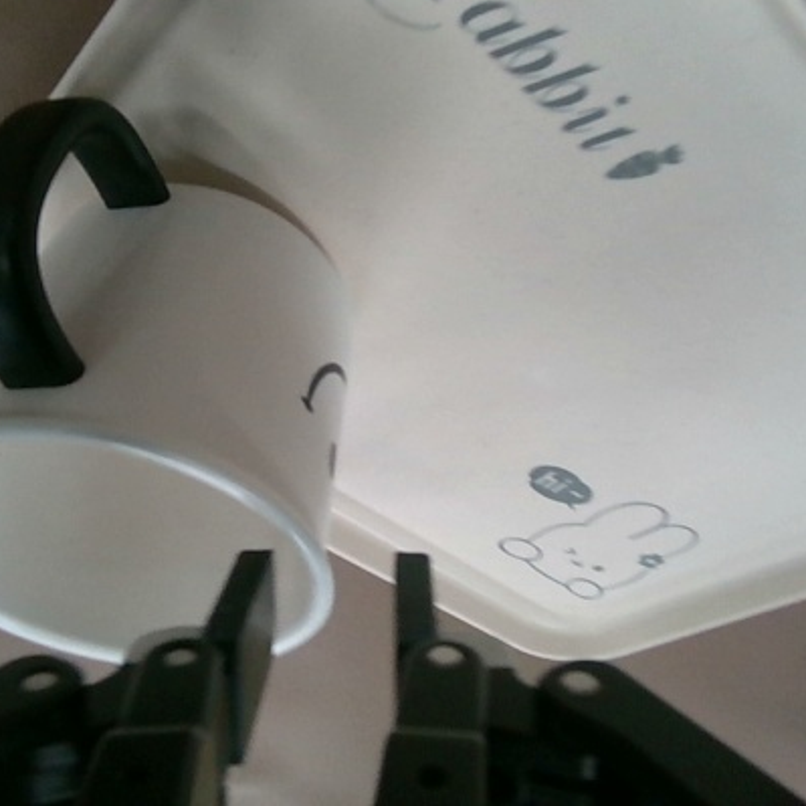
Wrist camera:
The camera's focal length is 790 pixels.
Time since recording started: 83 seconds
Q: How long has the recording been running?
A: The recording has been running for 83 seconds.
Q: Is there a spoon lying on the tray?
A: No, there is no spoon to be seen on the tray.
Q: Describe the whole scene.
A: A white mug stands on a pale tray decorated with printed lettering, a carrot and a cartoon bunny. The tray rests on a plain brownish surface, and the dark jaws of a gripper reach in from the bottom of the view.
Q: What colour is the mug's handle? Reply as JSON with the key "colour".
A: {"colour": "black"}
Q: Is the cup near x=134, y=433 positioned to the left or right of the gripper in this frame?
A: left
